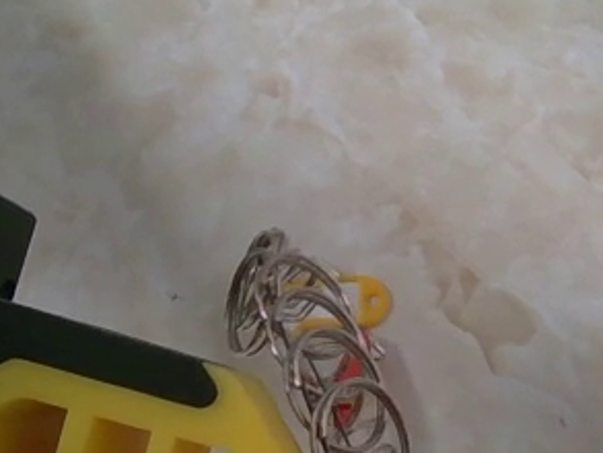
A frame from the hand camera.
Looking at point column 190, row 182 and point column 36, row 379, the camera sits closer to point column 36, row 379.
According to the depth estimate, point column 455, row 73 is 37.1 cm from the camera.
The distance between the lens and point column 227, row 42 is 40.2 cm.
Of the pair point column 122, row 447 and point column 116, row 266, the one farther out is point column 116, row 266.
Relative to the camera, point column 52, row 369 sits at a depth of 10.0 cm.
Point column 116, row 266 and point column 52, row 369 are 25.3 cm apart.
